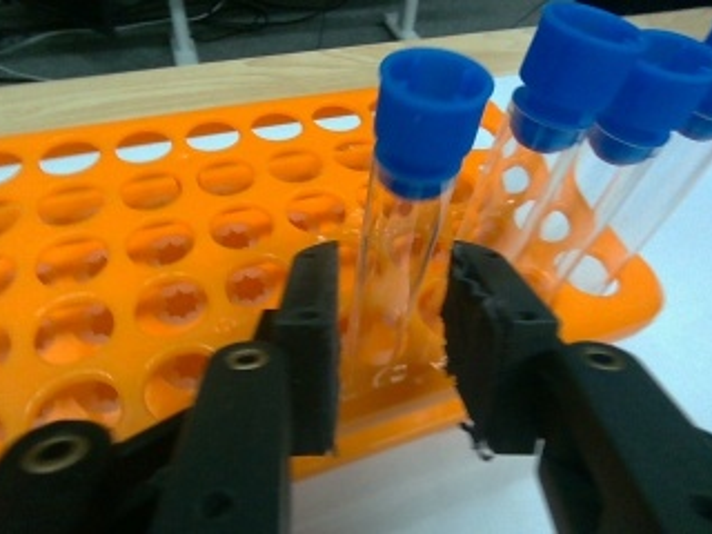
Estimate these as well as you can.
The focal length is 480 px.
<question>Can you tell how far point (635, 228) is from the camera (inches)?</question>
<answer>around 4.8 inches</answer>
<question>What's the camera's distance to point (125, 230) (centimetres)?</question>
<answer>around 13.5 centimetres</answer>
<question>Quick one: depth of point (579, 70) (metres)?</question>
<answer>around 0.070 metres</answer>
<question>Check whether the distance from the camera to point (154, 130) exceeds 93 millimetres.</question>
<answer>yes</answer>
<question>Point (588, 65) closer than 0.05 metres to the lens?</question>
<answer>no</answer>
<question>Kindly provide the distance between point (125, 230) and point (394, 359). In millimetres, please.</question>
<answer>around 86 millimetres</answer>
